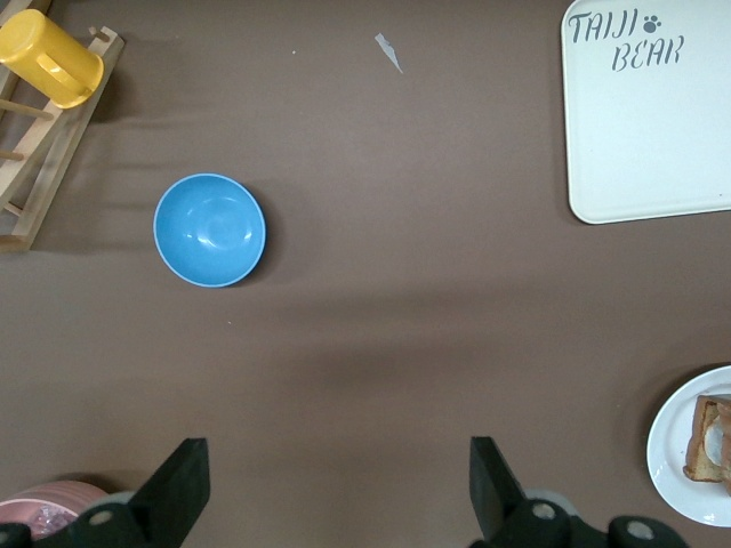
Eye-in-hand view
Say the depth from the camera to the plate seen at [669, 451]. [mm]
574 mm

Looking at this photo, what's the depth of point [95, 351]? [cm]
60 cm

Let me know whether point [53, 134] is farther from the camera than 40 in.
no

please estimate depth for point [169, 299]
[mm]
586 mm

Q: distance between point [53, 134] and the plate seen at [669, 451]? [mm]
863 mm

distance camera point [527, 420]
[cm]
59 cm

